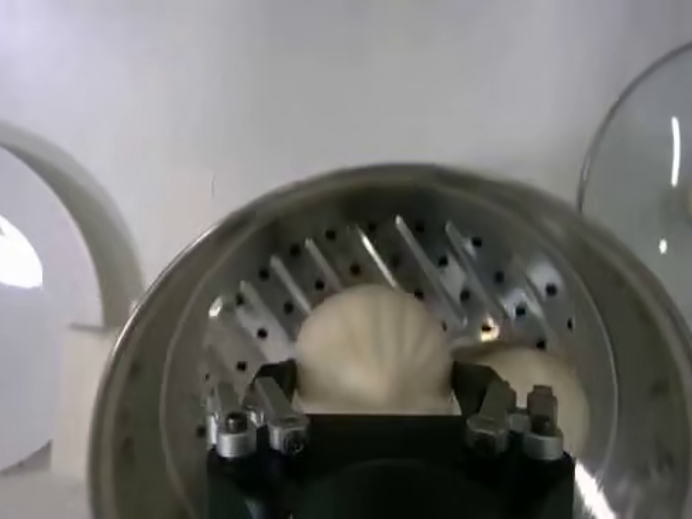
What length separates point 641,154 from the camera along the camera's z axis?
407 millimetres

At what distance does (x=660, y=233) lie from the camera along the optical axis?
1.362 feet

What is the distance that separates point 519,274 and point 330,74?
241 mm

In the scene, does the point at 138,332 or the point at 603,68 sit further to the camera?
the point at 603,68

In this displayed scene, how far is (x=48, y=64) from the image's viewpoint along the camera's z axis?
1.303 ft

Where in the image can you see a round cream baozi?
(372, 354)

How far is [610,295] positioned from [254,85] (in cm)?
32.0

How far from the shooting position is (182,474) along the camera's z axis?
0.926 feet

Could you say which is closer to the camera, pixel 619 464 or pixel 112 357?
pixel 112 357

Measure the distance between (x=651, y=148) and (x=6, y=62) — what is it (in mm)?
570

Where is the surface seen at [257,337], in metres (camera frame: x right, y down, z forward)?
(-0.055, 0.049, 0.287)

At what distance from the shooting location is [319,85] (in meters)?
0.40

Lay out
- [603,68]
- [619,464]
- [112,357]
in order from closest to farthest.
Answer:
[112,357] → [619,464] → [603,68]

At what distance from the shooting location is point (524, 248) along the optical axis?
0.27 meters

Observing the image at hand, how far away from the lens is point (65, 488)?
0.44m

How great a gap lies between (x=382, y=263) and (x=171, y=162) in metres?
0.23

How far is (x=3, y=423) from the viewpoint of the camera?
1.390 feet

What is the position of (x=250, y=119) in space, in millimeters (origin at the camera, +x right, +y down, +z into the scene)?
(-84, -122, 403)
